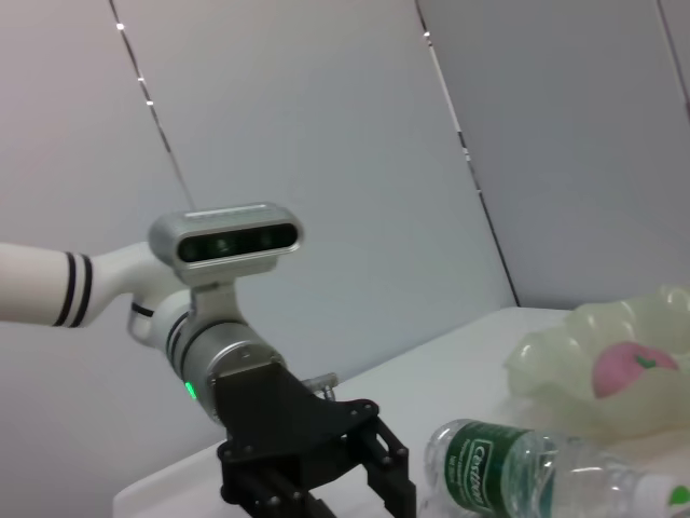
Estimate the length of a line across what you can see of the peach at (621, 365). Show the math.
Real size ≈ 5.6 cm
Opposite edges: (592, 378), (659, 350)
Size in the image = √((659 - 592)² + (378 - 350)²) = 73 px
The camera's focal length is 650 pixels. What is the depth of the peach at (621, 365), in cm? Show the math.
Depth = focal length × real size / size in the image = 650 × 5.6 / 73 = 49.9 cm
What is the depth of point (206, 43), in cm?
85.0
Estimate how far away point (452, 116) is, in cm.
95.6
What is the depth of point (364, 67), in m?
0.915
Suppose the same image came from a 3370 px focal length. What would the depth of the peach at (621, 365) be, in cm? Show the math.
Depth = focal length × real size / size in the image = 3370 × 5.6 / 73 = 258.5 cm
